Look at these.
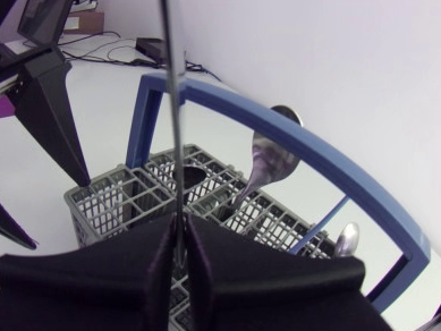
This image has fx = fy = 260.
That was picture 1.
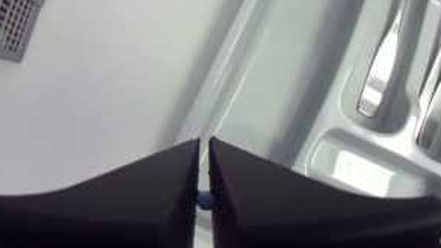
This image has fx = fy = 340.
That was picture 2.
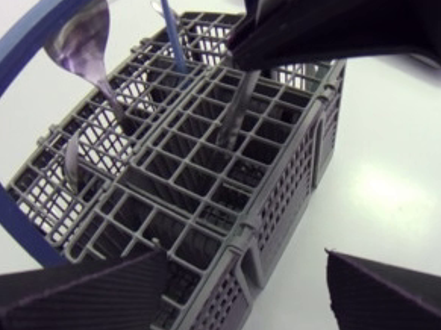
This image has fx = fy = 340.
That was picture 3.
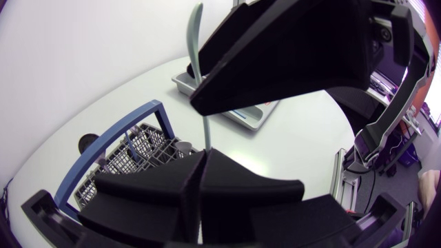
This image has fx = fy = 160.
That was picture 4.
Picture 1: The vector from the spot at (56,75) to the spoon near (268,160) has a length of 15.1cm.
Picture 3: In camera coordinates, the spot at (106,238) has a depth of 15.8cm.
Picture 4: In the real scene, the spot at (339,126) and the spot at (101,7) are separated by 105.3cm, point to point.
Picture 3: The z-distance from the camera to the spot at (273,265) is 24.2cm.
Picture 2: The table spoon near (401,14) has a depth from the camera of 27.1cm.
